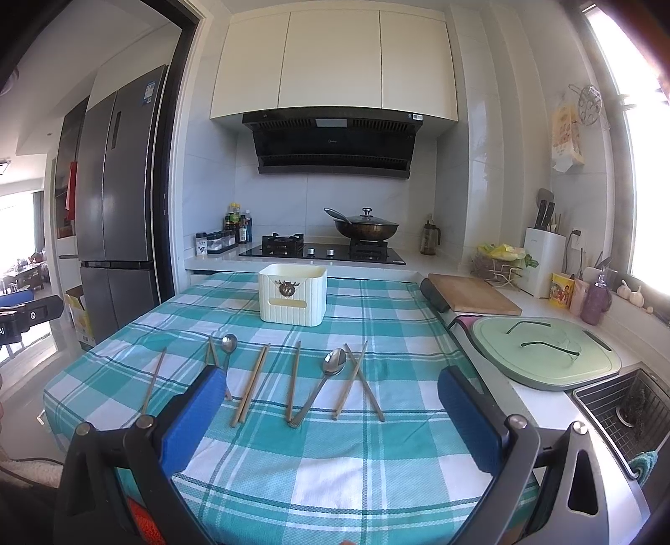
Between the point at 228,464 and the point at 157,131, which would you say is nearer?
the point at 228,464

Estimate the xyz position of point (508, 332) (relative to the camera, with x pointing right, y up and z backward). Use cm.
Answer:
(36.3, -8.6, -43.1)

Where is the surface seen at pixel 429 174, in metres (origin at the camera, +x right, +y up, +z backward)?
(0.592, 0.694, -1.357)

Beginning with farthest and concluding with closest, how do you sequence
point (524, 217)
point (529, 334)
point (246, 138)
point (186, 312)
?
point (246, 138) → point (524, 217) → point (186, 312) → point (529, 334)

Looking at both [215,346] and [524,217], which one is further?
[524,217]

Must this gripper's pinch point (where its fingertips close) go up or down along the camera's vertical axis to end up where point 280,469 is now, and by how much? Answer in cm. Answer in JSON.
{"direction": "down", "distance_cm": 17.3}

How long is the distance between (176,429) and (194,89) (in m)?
1.36

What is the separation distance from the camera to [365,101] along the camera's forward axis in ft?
3.10

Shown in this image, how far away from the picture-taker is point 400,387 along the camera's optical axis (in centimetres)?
40.7

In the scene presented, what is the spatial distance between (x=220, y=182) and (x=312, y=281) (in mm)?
1077

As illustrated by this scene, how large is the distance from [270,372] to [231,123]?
4.420ft

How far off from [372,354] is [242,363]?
0.853 ft

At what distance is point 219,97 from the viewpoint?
0.97 m

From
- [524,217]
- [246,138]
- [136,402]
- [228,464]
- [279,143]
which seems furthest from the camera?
[246,138]

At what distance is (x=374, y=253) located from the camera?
1186mm

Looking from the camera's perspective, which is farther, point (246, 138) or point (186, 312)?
point (246, 138)

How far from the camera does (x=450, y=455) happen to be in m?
0.26

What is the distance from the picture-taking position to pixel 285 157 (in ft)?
4.23

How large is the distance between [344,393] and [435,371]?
7.37 inches

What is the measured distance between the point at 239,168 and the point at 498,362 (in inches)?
64.72

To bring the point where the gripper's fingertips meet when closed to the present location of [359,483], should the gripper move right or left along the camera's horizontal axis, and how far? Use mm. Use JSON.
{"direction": "right", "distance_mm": 32}

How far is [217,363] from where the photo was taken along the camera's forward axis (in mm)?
444

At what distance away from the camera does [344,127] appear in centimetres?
113.6

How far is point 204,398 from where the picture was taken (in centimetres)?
8.9

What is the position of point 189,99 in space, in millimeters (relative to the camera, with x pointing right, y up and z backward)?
(-637, 855, -788)

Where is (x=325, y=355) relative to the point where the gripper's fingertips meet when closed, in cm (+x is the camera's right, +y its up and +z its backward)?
(-1.2, -9.4, -37.6)

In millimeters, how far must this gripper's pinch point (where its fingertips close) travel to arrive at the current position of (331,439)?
235
